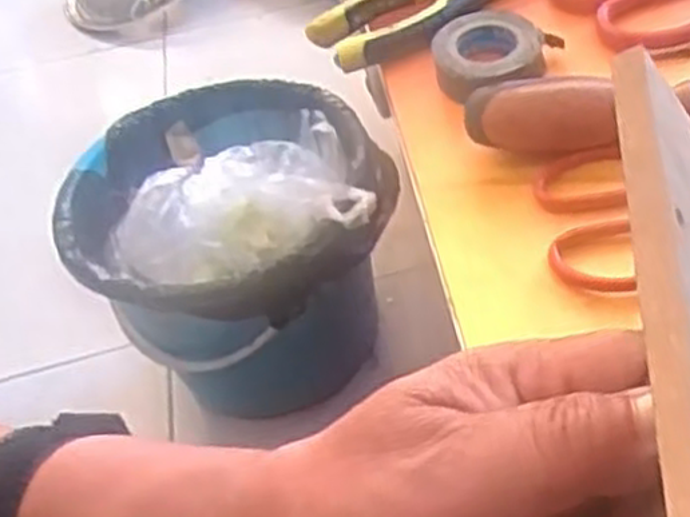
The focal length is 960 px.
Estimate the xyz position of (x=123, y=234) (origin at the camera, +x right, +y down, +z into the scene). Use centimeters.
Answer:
(-20.3, -2.5, 96.3)

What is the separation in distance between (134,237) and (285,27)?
0.736m

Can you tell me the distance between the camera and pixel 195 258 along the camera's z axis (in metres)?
0.893

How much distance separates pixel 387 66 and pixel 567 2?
105 mm

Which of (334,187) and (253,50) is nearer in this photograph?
(334,187)

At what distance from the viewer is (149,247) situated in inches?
35.85

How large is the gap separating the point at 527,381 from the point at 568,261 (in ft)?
0.524

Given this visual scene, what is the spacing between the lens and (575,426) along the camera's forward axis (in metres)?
0.209

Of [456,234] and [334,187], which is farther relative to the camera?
[334,187]

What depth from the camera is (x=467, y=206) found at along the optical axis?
433 mm

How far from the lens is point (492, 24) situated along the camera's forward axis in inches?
18.99

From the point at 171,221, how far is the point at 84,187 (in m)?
0.124

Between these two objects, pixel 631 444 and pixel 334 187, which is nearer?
pixel 631 444

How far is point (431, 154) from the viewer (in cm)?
45.4

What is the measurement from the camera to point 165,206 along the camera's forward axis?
930 millimetres

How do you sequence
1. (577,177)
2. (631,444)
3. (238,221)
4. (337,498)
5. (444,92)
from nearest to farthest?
(631,444) → (337,498) → (577,177) → (444,92) → (238,221)

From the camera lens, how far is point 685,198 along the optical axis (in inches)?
8.09

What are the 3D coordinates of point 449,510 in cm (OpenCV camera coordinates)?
(2.3, 5.5, 21.5)

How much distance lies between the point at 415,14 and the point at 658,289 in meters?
0.352

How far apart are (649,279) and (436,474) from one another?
0.067 metres

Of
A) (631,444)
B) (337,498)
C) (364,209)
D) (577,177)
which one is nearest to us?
(631,444)

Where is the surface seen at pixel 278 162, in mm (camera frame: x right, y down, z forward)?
(-61, -94, 947)

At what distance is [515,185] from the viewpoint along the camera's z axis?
43.0 centimetres
